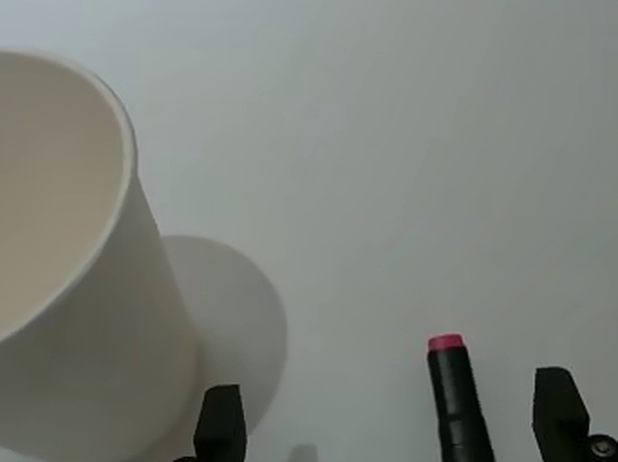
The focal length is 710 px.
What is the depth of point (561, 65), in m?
0.323
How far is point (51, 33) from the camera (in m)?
0.351
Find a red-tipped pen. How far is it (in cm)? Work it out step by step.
Position in the image: (461, 434)
Endpoints: (441, 450), (489, 440)
Apparent size = √((489 - 441)² + (450 - 440)²) = 49 px
Physical size ≈ 1.5 cm
Depth = focal length · physical size / apparent size = 710 · 1.5 / 49 = 21.7 cm
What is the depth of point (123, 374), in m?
0.186
